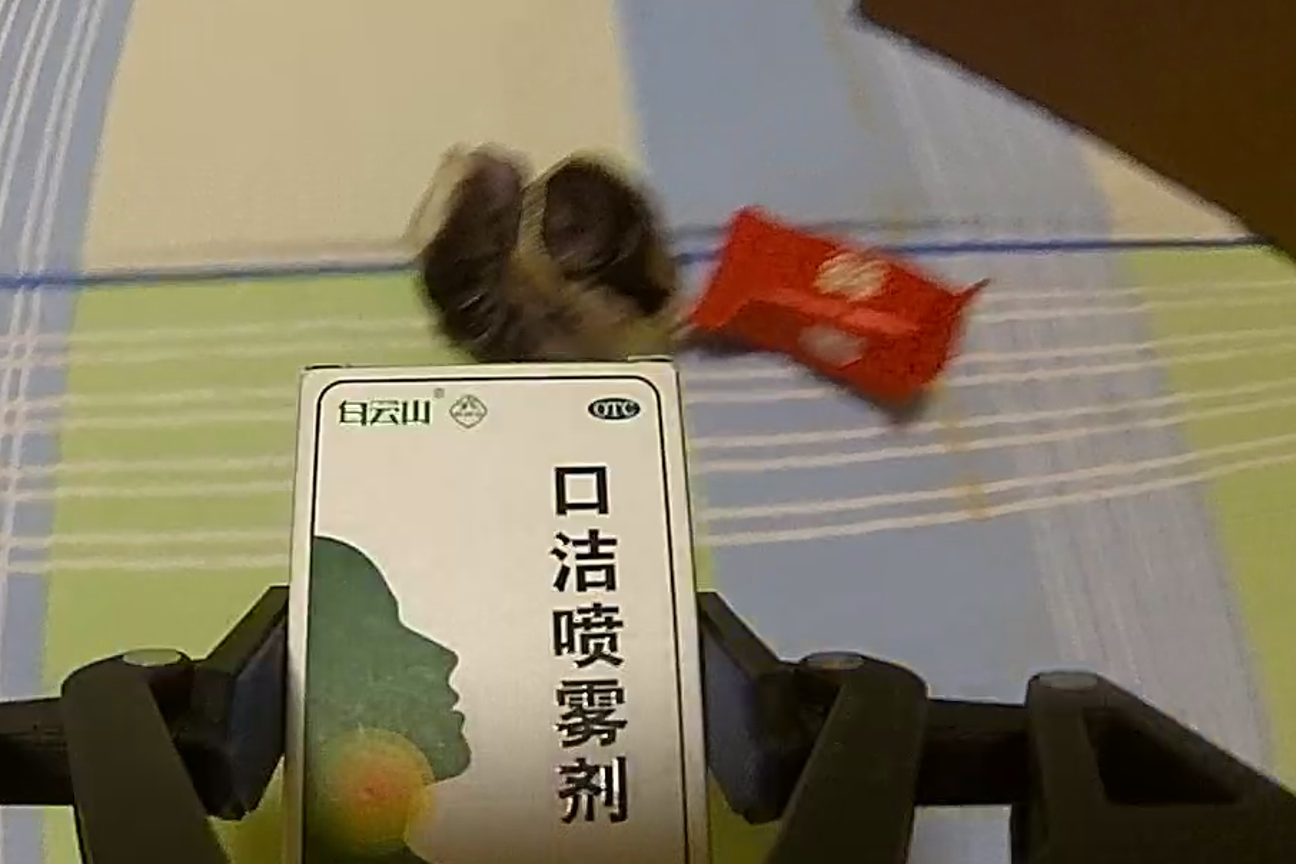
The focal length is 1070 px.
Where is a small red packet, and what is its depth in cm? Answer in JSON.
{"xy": [847, 309], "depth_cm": 23.5}
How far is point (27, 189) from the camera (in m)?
0.27
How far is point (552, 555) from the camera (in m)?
0.14
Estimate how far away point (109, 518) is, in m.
0.23
